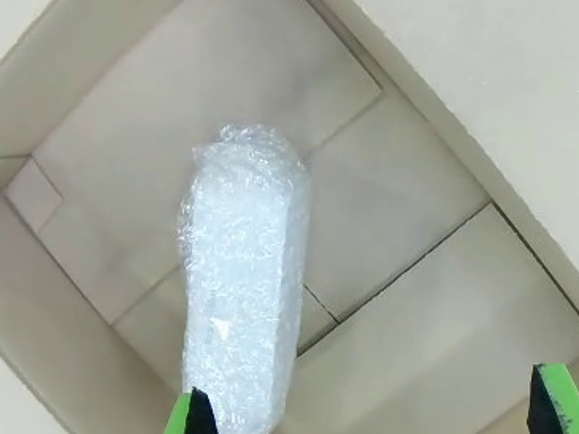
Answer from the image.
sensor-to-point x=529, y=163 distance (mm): 224
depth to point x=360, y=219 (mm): 342
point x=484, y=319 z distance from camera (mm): 341
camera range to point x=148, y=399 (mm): 355
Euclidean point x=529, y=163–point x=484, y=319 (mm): 148
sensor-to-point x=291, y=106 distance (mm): 336
